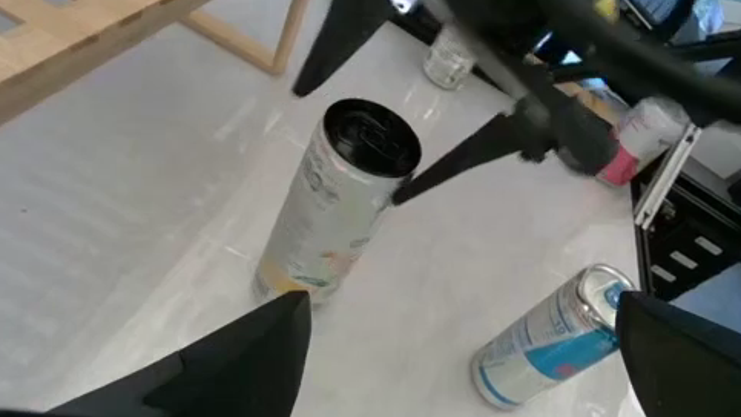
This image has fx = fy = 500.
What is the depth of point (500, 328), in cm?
42.9
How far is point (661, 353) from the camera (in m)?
0.09
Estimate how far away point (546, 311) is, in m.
0.32
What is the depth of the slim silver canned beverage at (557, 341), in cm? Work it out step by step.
Real size ≈ 4.9 cm
Edges: (533, 307), (579, 370)
Size in the image = sqrt((579 - 533)^2 + (370 - 307)^2) = 78 px
Distance from the camera = focal length * real size / size in the image = 500 * 4.9 / 78 = 31.4 cm
